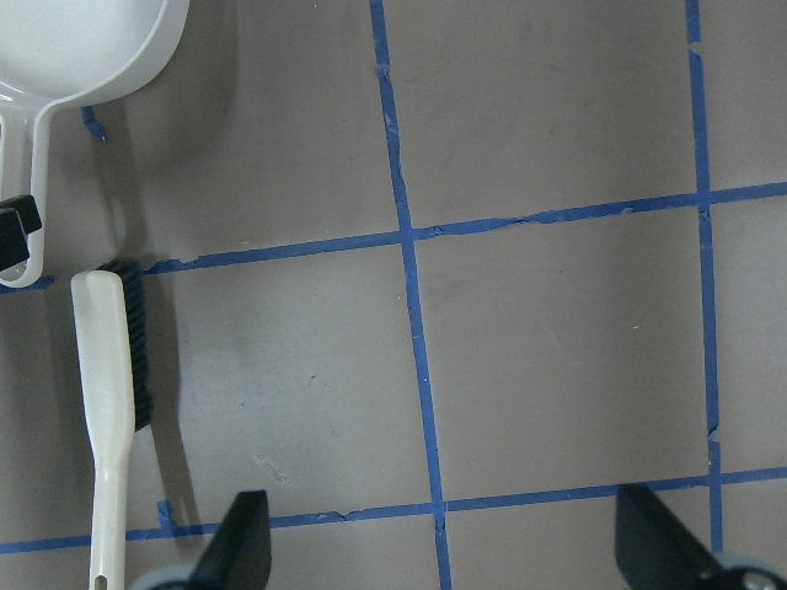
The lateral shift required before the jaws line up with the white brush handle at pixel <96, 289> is 23.7 cm to the left.
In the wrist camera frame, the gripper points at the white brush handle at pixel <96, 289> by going up.
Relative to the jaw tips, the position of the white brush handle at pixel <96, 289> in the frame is higher.
